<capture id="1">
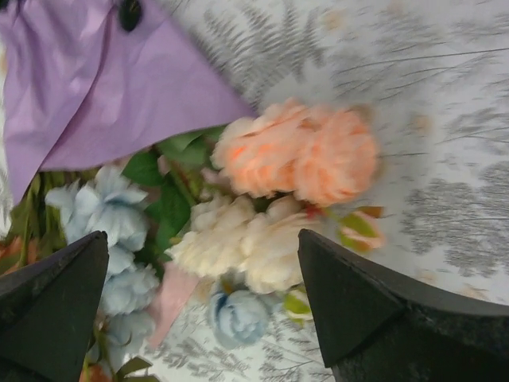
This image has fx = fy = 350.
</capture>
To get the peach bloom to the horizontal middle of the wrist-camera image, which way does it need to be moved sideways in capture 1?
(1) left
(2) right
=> 1
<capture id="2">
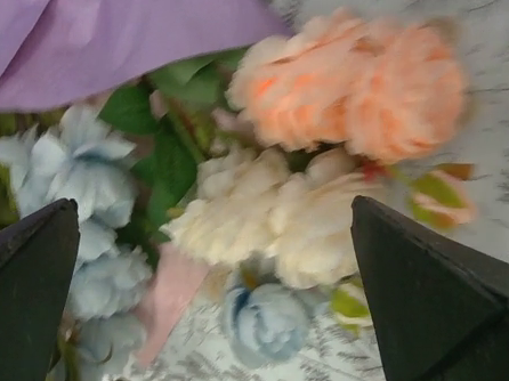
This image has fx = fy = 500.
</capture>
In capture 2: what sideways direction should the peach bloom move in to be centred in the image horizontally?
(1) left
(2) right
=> 1
